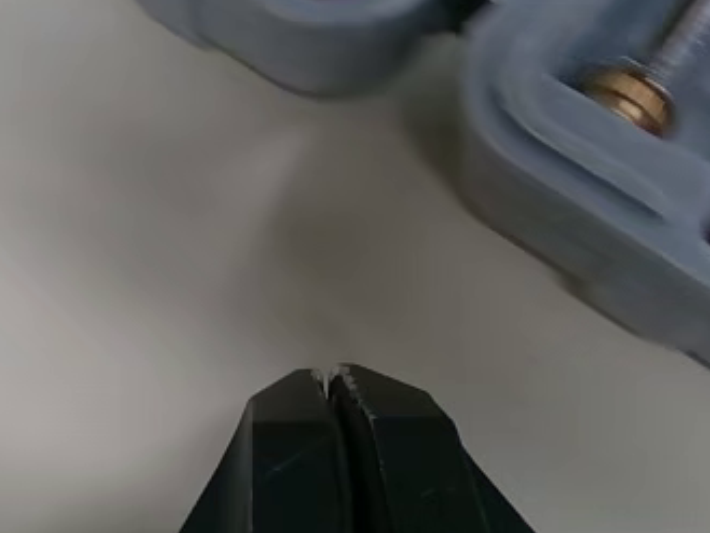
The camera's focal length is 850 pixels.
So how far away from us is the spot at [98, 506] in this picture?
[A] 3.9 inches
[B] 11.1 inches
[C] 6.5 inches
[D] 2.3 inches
[A] 3.9 inches
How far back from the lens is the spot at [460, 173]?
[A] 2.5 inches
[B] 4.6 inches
[B] 4.6 inches
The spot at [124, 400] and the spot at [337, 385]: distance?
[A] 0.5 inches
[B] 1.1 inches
[B] 1.1 inches
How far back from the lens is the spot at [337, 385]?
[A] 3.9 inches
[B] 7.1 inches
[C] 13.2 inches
[A] 3.9 inches
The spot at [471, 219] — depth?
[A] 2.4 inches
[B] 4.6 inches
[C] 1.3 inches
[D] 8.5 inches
[B] 4.6 inches
